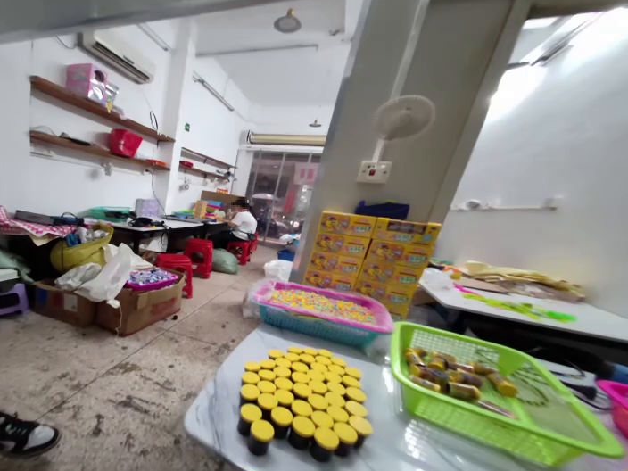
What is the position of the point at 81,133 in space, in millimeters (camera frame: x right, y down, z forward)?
(-1773, -1077, 1755)

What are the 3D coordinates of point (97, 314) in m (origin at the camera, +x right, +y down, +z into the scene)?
(-1.375, 0.690, 1.470)

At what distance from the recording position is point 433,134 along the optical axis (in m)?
1.026

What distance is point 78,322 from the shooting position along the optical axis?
1.452 meters

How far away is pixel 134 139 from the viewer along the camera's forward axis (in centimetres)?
216.2

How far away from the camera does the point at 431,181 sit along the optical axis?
1049 millimetres

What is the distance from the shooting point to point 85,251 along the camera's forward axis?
1.482 m

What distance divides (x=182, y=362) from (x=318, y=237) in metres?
1.217

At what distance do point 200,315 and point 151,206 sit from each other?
1.949m

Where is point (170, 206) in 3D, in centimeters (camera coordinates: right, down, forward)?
(-179.4, -51.4, 323.5)

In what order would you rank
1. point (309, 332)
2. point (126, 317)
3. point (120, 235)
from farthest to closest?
point (120, 235), point (126, 317), point (309, 332)

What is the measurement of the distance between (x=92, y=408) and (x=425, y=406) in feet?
4.223

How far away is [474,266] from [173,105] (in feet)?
10.569

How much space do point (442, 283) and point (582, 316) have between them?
56.7 cm

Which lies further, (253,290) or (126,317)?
(126,317)

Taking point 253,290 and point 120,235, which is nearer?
point 253,290

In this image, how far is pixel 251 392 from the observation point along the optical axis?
44.4cm

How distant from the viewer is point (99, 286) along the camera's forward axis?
123.3 centimetres

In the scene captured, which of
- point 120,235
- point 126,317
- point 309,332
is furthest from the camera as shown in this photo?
point 120,235

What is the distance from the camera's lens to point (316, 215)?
1.051 metres

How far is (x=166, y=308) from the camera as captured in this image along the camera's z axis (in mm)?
1670

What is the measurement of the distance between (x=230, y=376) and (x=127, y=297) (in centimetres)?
120.6
